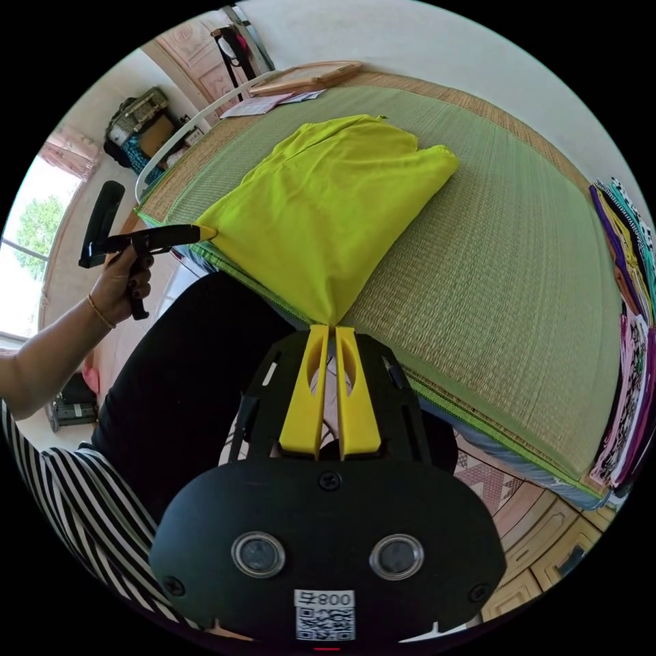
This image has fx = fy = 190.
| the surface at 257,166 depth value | 29.8 cm |
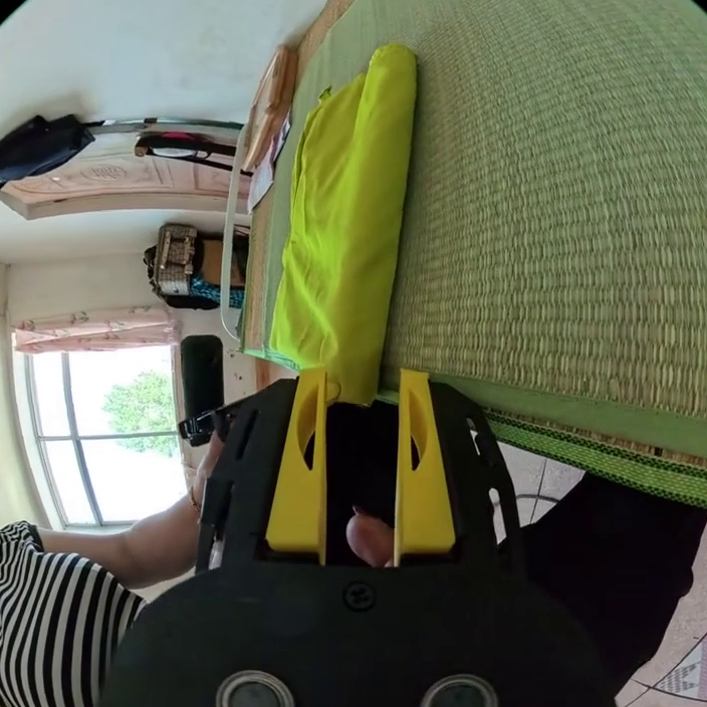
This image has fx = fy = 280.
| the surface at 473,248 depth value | 17.2 cm |
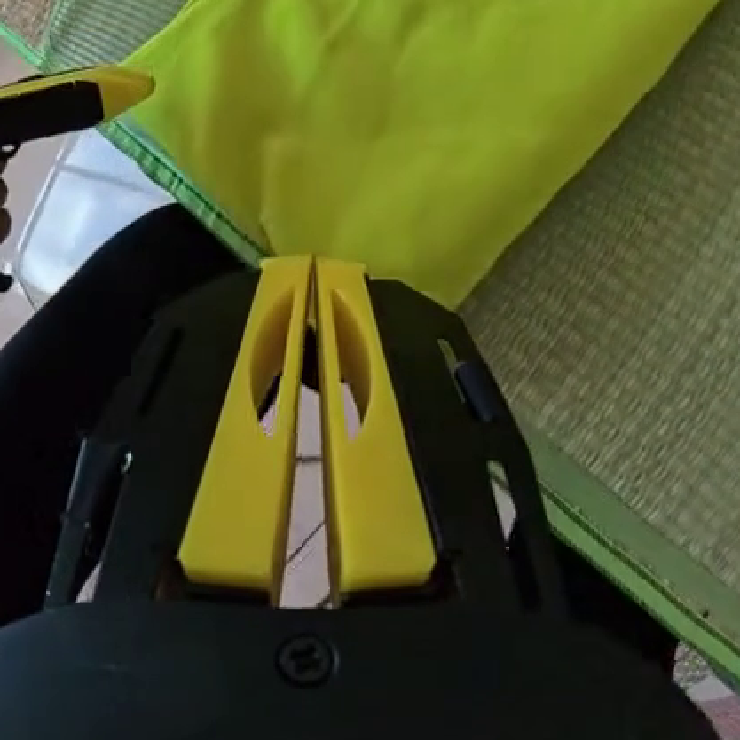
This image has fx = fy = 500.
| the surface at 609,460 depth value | 23.7 cm |
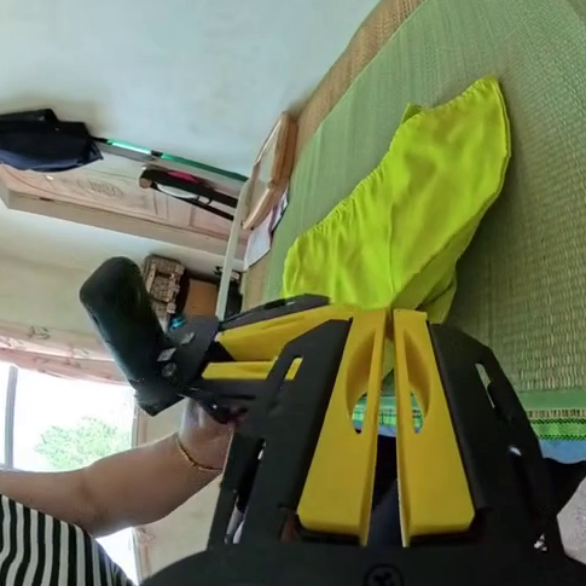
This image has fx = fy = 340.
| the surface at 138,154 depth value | 171.9 cm |
